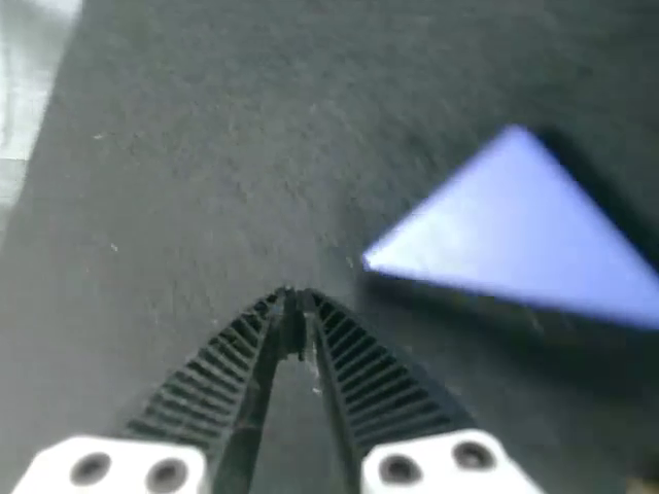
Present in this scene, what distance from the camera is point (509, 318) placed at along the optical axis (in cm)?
11.6

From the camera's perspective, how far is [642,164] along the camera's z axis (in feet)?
0.31

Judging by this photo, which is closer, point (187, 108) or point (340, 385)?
point (340, 385)

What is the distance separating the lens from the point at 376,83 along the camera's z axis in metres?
0.13

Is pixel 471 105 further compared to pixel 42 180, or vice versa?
pixel 42 180

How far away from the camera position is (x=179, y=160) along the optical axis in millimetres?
192

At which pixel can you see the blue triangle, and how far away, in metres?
(519, 226), 0.111 metres

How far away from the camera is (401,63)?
0.412 feet

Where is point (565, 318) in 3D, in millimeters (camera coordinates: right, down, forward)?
(56, 18, 108)

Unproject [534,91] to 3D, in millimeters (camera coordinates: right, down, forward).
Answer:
(47, -33, 105)

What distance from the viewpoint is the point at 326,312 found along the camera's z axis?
122 millimetres

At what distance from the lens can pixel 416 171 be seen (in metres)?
0.13

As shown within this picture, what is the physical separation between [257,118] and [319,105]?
0.03 metres

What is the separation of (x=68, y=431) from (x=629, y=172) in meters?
0.33

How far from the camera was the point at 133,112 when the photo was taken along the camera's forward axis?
207 millimetres

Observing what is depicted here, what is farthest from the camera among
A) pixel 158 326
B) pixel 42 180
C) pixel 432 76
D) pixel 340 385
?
pixel 42 180

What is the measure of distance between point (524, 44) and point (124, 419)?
113 mm

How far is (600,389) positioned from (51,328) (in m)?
0.29
